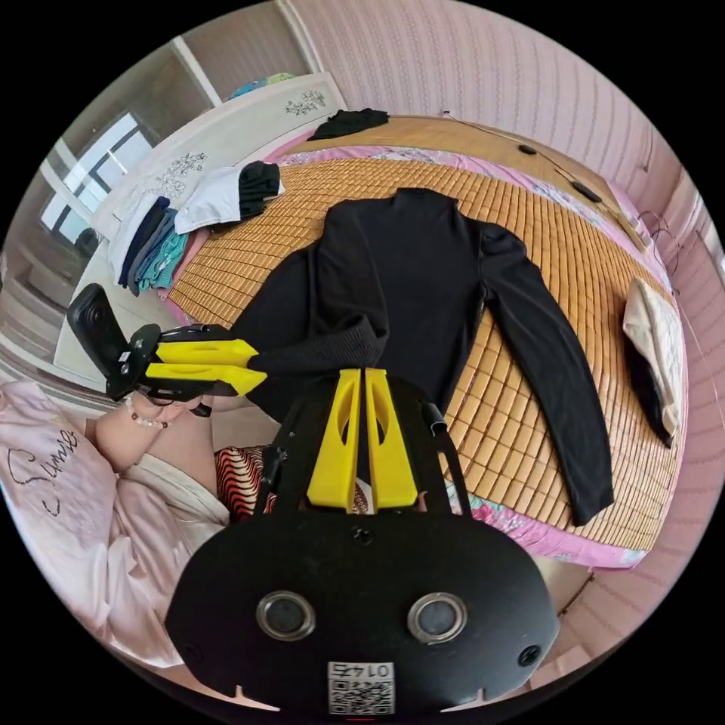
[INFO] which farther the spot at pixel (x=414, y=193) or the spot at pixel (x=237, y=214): The spot at pixel (x=237, y=214)
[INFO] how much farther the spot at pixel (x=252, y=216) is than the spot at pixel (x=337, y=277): 165 mm
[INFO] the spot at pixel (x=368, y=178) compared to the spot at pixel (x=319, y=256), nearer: The spot at pixel (x=319, y=256)
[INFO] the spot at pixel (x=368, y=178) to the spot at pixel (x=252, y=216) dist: 390 mm
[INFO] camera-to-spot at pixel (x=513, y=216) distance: 350 mm
